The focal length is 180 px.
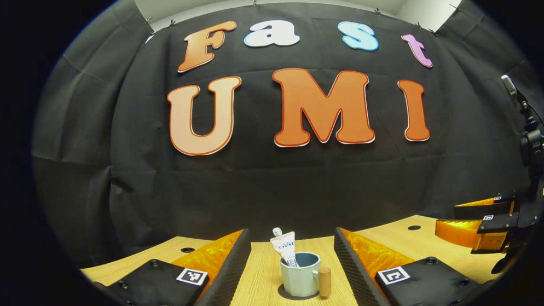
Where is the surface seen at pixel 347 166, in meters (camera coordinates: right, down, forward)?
(0.272, 0.053, 0.591)

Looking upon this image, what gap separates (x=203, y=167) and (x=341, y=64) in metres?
0.717

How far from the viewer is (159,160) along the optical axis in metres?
0.627

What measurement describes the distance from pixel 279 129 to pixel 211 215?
447 mm

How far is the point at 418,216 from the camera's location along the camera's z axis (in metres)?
0.568

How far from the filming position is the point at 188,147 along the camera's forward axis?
61.1cm

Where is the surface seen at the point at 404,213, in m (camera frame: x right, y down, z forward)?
(0.588, 0.307, 0.576)

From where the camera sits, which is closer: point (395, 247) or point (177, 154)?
point (395, 247)

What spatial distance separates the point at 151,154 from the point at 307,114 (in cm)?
65.5

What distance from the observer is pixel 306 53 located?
61.6 centimetres

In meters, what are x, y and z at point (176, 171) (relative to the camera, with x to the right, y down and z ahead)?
(-0.381, 0.079, 0.620)

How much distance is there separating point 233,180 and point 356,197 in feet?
1.526

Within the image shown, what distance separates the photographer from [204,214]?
0.612 metres

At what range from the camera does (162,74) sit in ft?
2.204

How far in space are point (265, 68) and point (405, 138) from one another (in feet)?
2.168

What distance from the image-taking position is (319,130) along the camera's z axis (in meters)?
0.587

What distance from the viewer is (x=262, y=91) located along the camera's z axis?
61.4 centimetres

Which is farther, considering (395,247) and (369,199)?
(369,199)

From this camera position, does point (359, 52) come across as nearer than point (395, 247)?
No

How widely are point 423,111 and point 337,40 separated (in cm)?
54.8

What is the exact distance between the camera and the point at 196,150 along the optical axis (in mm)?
607
